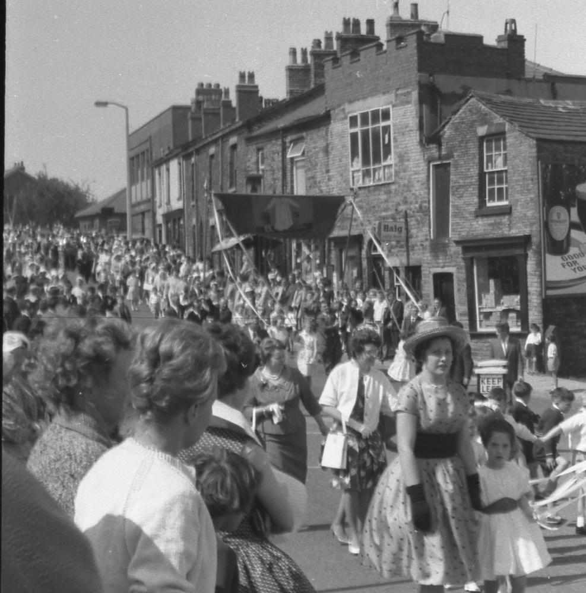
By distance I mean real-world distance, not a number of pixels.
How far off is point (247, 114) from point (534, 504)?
10.9m

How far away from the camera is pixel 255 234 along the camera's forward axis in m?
9.76

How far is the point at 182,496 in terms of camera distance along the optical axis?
2125mm

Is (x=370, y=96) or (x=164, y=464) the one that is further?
(x=370, y=96)

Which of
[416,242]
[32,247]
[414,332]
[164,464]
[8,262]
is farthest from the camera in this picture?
[416,242]

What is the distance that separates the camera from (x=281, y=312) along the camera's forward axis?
14641 mm

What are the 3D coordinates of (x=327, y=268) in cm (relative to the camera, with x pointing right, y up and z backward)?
(47, 38, -1373)

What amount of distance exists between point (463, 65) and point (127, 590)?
1923cm

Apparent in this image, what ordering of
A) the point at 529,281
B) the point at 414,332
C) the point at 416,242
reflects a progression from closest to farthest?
the point at 414,332 < the point at 416,242 < the point at 529,281

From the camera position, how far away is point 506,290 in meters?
19.2

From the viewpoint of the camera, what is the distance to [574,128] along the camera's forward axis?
1488cm

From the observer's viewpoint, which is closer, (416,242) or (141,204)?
(141,204)

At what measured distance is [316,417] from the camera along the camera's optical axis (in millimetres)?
7348

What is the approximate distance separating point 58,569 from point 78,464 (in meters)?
1.82

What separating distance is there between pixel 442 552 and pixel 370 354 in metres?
2.56

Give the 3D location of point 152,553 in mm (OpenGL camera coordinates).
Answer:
(-289, -529, -2090)

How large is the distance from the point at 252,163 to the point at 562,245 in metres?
7.11

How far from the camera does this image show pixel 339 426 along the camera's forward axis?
293 inches

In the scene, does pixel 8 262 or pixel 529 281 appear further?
pixel 529 281

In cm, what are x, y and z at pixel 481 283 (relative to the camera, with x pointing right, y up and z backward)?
(331, 22, -1784)

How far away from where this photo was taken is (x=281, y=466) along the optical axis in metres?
7.26

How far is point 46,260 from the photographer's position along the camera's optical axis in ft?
29.5

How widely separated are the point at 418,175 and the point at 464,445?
32.2ft
